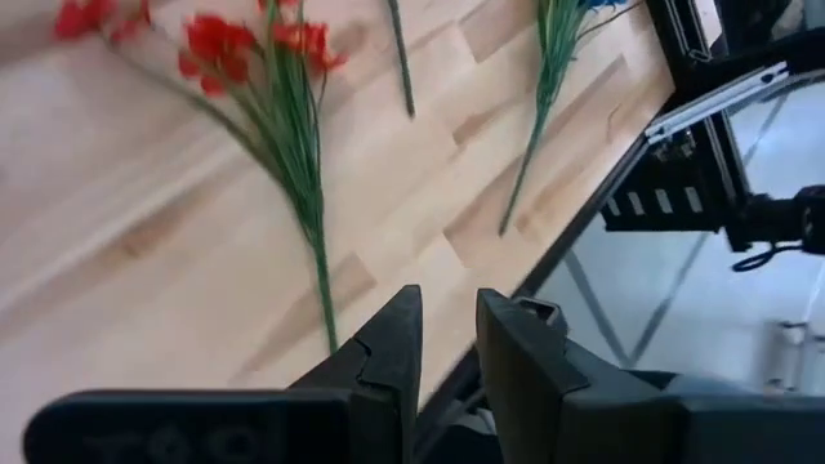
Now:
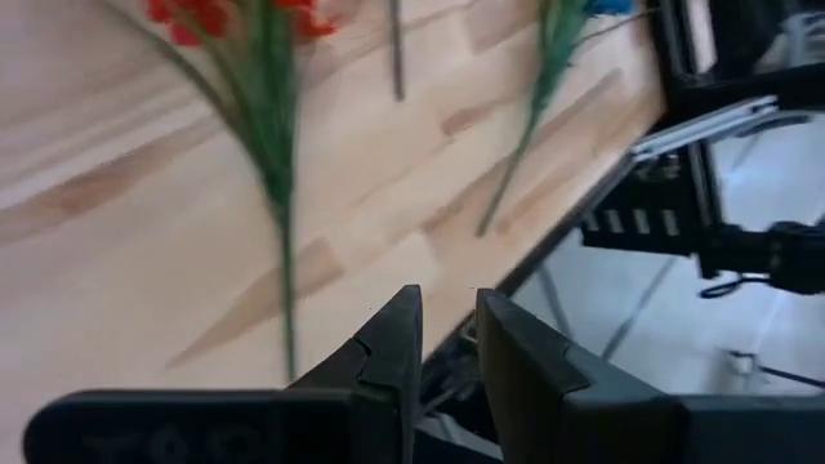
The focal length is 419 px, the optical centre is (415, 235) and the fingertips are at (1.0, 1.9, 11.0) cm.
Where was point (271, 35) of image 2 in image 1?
[287, 73]
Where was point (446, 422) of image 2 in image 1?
[488, 417]
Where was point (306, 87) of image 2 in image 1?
[324, 115]
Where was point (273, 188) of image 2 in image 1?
[303, 213]
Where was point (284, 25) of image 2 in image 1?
[298, 63]
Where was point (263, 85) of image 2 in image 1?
[285, 120]
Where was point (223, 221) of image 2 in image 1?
[263, 247]
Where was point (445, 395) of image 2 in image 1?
[480, 391]
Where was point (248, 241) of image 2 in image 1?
[286, 264]
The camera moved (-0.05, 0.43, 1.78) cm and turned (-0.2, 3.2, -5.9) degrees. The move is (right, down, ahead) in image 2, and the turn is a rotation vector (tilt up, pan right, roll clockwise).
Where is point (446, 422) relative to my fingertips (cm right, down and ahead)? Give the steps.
Match in image 1: (488, 417)
Lens distortion: small
With the camera's turn undone = (488, 417) rotated by (0.2, -3.2, 5.9) degrees = (445, 419)
Parallax in y = 419 - 422 = -3 px, too small to triangulate
Estimated depth ≈ 32.8 cm
Right of the camera = (x - centre x) · depth / focal length = (446 - 415) · 32.8 / 419 = 2.4 cm
Down from the camera = (y - centre y) · depth / focal length = (422 - 235) · 32.8 / 419 = 14.6 cm
Offset = (right, down, depth) - fingertips = (2.4, 14.6, 32.8) - (1.0, 1.9, 11.0) = (1.4, 12.7, 21.8) cm
Between the fingers? no
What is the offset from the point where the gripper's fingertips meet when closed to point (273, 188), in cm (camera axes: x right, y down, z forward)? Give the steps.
Match in image 1: (303, 213)
Lens distortion: small
With the camera's turn undone = (303, 213) rotated by (0.2, -3.2, 5.9) degrees = (281, 198)
Parallax in y = 198 - 188 = 10 px
Pixels from centre = 198 - 235 = -37 px
Depth = (focal length · move down - pixels from centre · move ahead) / parallax = (419 · 0.43 - (-37) · 1.78) / 10 = (180.17 - (-65.86)) / 10 = 246.03 / 10 = 24.6 cm
Right of the camera = (x - centre x) · depth / focal length = (273 - 415) · 24.6 / 419 = -8.3 cm
Down from the camera = (y - centre y) · depth / focal length = (188 - 235) · 24.6 / 419 = -2.8 cm
Offset = (right, down, depth) - fingertips = (-8.3, -2.8, 24.6) - (1.0, 1.9, 11.0) = (-9.3, -4.7, 13.6) cm
Between the fingers? no
